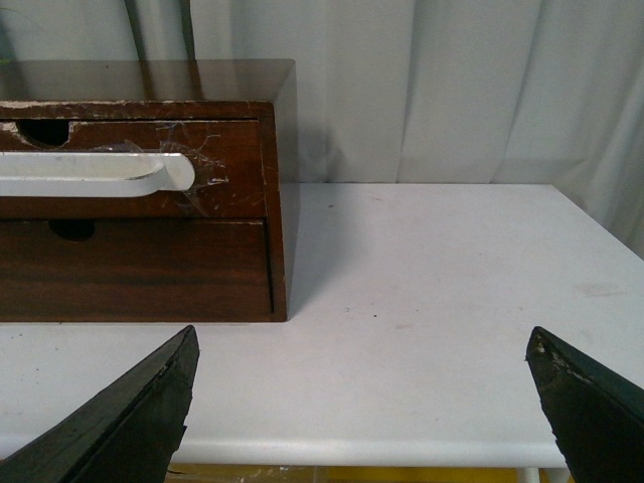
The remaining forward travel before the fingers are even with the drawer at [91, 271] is 219 millimetres.
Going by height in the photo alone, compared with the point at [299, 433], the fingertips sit higher.
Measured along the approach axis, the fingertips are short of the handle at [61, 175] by 194 millimetres.
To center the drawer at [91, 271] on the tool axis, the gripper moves 214 millimetres to the left and 127 millimetres down.
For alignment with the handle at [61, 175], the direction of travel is left.
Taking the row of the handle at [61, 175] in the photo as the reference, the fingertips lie below it.
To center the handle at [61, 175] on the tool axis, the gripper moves 194 millimetres to the left and 28 millimetres down.
